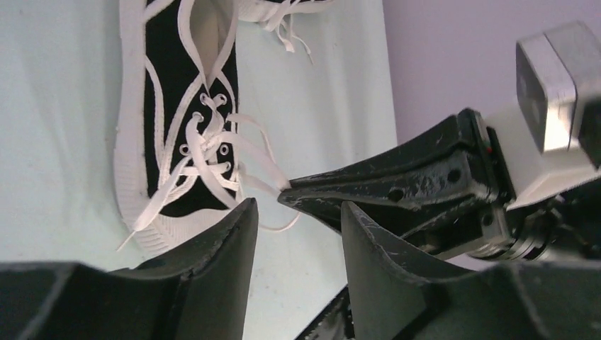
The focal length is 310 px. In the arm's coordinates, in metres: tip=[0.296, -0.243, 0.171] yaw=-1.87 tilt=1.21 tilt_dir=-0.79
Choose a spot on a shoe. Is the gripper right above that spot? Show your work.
Shoe: pixel (180, 173)
Going straight down, the gripper lands at: (169, 204)
Offset right in the picture ≈ 0.004 m
Offset up in the picture ≈ 0.023 m
Picture right, in the arm's axes = (cos(yaw), sin(yaw)) = (cos(-1.87), sin(-1.87)) = (-0.295, -0.956)
Picture up, in the arm's axes = (-sin(yaw), cos(yaw)) = (0.956, -0.295)
Move = offset right × picture right + offset up × picture up = 0.004 × (-0.295, -0.956) + 0.023 × (0.956, -0.295) = (0.021, -0.011) m
Target = tip + move = (0.296, -0.243) + (0.021, -0.011) = (0.317, -0.254) m
Length of the move = √(0.021² + (-0.011)²) = 0.024 m
Lined up (within 0.02 m)? 0.024 ≥ 0.02, so no
